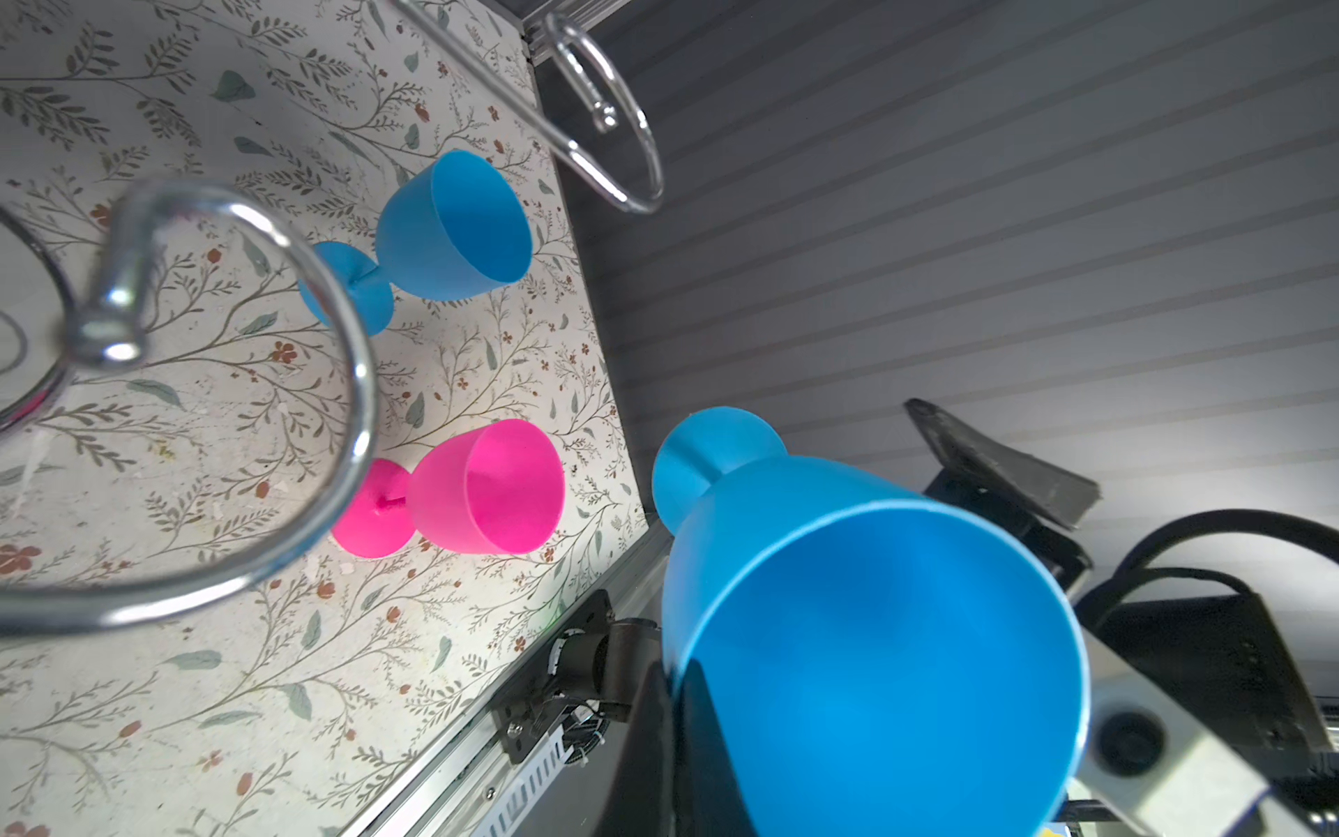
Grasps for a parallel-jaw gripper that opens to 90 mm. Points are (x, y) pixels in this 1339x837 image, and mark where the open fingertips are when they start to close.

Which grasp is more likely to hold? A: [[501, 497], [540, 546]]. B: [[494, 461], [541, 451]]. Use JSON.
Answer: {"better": "A", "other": "slips"}

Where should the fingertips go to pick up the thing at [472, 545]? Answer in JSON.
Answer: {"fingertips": [[482, 420], [497, 561]]}

